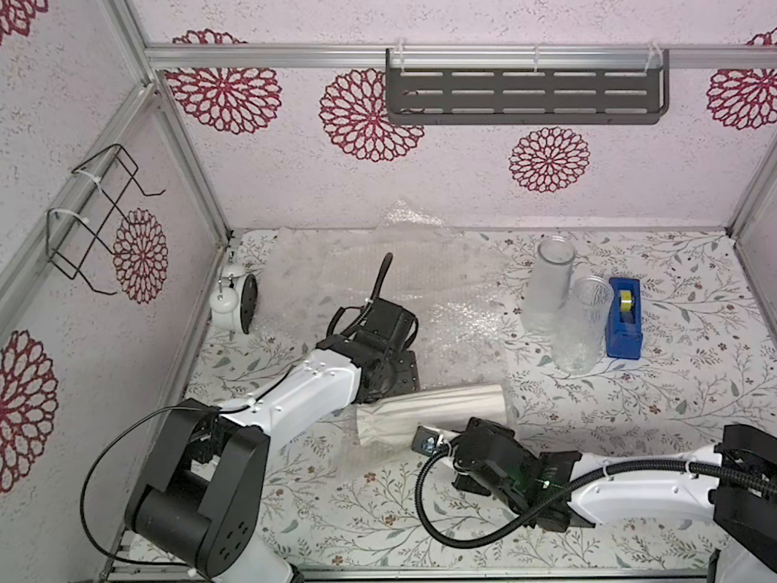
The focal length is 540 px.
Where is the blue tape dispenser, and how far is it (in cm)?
(624, 336), 98.1 cm
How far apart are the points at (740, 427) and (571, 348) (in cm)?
45.6
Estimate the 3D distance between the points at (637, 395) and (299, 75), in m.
0.85
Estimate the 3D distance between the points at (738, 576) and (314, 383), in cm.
50.1
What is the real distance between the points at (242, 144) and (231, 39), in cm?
22.2
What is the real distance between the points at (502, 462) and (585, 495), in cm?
10.0
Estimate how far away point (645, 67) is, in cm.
95.0
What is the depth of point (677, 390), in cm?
98.5
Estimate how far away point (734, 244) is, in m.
1.25
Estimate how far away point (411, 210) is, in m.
1.22
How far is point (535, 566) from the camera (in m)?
0.80
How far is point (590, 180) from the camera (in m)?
1.19
